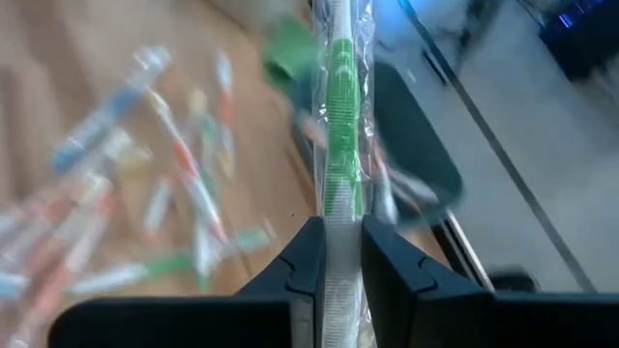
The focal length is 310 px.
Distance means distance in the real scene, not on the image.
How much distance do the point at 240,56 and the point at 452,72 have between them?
1.722 meters

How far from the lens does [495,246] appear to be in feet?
4.753

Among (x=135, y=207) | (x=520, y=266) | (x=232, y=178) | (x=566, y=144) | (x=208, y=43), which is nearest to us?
(x=135, y=207)

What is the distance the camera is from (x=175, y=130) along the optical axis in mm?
350

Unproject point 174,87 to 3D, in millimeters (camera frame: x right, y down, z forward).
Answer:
(-170, -104, 376)

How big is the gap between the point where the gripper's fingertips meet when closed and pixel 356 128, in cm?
3.6

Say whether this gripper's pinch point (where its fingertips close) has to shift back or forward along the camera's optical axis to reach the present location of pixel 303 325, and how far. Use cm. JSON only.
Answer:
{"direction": "back", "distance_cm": 6.2}

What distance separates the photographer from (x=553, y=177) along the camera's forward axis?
1.752 m

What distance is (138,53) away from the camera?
38.1 cm

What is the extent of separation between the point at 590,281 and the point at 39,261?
2084 mm

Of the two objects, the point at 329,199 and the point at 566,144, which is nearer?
the point at 329,199

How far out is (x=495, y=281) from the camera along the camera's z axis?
377 millimetres

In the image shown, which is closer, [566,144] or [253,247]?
[253,247]

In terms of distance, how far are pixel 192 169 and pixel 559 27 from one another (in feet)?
9.334

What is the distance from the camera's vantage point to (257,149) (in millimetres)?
374

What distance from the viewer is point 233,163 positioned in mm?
358

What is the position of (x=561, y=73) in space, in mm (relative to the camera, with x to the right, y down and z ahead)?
(1752, -710, 2198)

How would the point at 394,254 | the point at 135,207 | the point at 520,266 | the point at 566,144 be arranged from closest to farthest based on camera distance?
the point at 394,254
the point at 135,207
the point at 520,266
the point at 566,144

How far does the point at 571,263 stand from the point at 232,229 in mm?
1859

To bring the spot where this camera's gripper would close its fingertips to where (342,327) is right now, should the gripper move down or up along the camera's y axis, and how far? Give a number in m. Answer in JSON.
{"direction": "down", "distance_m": 0.033}

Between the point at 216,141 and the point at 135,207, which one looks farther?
the point at 216,141

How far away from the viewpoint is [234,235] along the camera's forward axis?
32.5cm

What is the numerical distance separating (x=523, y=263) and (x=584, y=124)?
1.241 m

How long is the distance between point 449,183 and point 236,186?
9.31 inches

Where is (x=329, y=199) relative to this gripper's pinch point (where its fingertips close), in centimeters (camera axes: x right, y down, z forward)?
(-0.6, -1.0, -0.4)

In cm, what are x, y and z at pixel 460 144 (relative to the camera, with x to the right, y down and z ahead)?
(76.9, -15.4, 164.3)

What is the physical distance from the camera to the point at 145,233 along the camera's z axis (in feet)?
0.991
